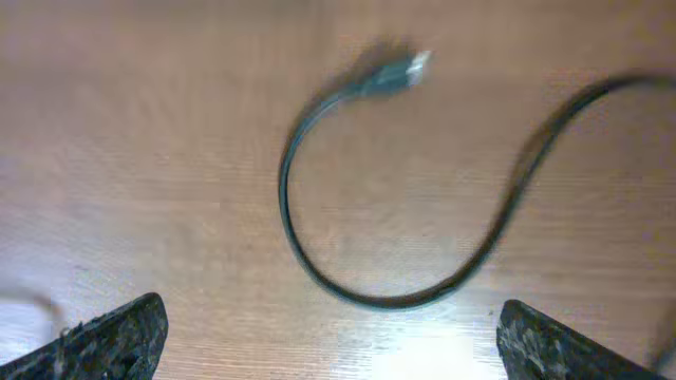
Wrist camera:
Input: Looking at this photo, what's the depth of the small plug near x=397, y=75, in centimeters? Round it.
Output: 23 centimeters
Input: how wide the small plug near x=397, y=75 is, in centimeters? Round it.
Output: 2 centimeters
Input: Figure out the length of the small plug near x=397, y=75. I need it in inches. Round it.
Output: 2 inches
